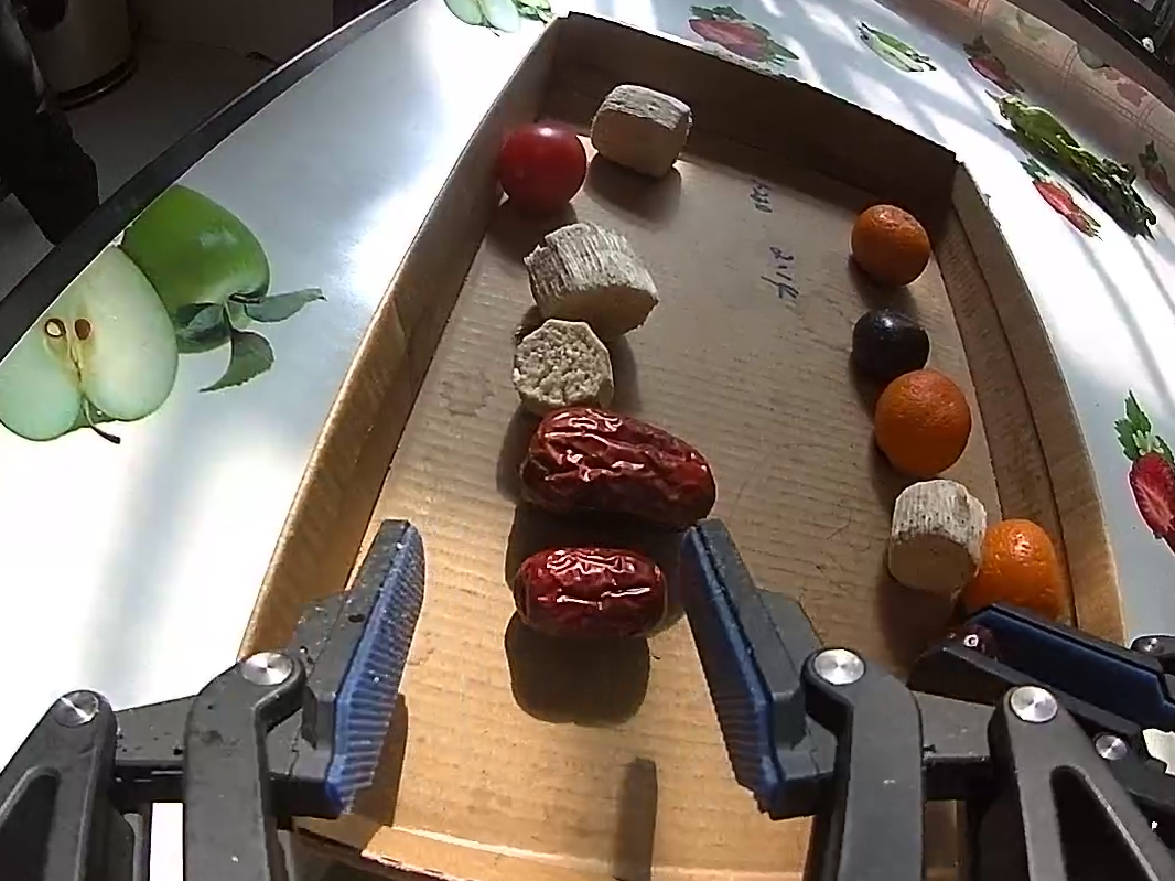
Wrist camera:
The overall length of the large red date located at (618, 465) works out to 0.043 metres.
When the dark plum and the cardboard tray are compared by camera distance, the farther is the dark plum.
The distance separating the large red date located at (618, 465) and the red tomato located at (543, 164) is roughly 0.112 metres.
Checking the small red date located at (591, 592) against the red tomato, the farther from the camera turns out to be the red tomato.
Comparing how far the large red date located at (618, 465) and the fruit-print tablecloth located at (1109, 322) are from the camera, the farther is the fruit-print tablecloth.
